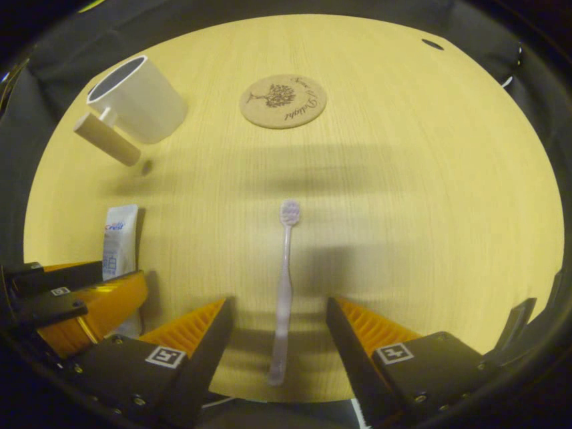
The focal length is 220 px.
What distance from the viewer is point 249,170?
0.606ft

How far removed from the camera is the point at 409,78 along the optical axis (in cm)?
19.6

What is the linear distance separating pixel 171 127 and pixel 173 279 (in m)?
0.18

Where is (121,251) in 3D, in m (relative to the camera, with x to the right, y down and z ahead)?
(-0.149, 0.039, 0.151)

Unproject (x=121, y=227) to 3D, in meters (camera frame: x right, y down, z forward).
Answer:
(-0.153, 0.015, 0.157)

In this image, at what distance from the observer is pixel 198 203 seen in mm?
182

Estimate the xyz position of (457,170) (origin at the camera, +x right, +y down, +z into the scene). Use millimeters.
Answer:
(179, -51, 166)

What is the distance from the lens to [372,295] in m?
0.15

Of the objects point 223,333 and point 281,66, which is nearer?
point 223,333

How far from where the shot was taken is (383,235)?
0.530 ft

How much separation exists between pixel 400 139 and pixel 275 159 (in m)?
0.13

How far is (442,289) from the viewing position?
0.473ft

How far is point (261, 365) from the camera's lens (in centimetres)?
14.3

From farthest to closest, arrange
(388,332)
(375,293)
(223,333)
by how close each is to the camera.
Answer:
(375,293) > (223,333) > (388,332)

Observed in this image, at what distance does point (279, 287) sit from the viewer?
158 millimetres

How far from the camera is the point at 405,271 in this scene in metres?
0.15

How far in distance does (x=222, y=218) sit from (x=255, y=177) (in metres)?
0.05

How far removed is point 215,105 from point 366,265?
24.5cm

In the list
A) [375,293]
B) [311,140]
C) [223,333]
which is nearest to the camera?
[223,333]

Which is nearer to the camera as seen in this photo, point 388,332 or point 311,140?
point 388,332

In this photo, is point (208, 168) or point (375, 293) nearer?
point (375, 293)

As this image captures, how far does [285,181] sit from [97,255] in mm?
245

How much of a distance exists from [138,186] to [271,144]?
0.505ft
